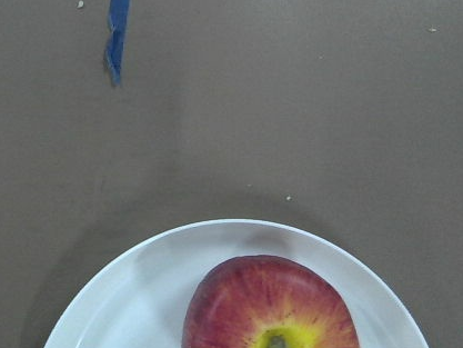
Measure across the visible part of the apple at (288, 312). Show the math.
Physical span ≈ 6.1 cm
Edges: (187, 312), (349, 312)
Span in pixels = 349 - 187 = 162 px
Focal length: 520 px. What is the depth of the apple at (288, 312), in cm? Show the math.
Depth = focal length * physical span / span in pixels = 520 * 6.1 / 162 = 19.6 cm
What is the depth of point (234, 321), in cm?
18.9
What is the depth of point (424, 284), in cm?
25.1
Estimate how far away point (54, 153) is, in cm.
25.9
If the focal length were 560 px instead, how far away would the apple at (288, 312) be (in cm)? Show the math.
Depth = focal length * physical span / span in pixels = 560 * 6.1 / 162 = 21.1 cm
